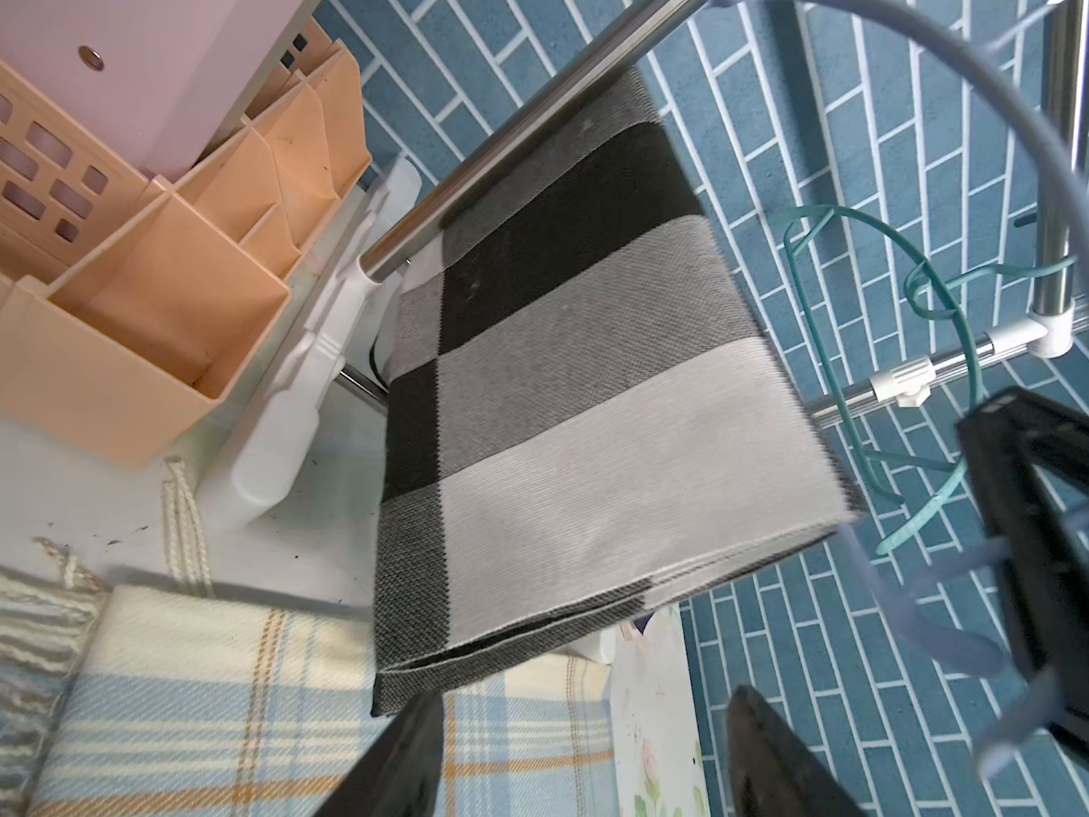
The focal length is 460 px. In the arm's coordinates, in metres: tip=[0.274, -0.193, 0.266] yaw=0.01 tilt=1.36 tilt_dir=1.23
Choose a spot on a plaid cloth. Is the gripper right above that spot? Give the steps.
Plaid cloth: pixel (610, 460)
Spot straight below the gripper: (107, 774)
Error right in the picture ~ 0.052 m
Error up in the picture ~ 0.095 m
Picture right, in the arm's axes = (cos(yaw), sin(yaw)) = (cos(0.01), sin(0.01)) = (1.000, 0.010)
Picture up, in the arm's axes = (-sin(yaw), cos(yaw)) = (-0.010, 1.000)
Move = error right * picture right + error up * picture up = 0.052 * (1.000, 0.010) + 0.095 * (-0.010, 1.000) = (0.051, 0.096) m
Goal = tip + move = (0.274, -0.193) + (0.051, 0.096) = (0.325, -0.097) m
Distance to move = sqrt(0.051**2 + 0.096**2) = 0.109 m
Lined up (within 0.02 m)? 0.109 >= 0.02, so no
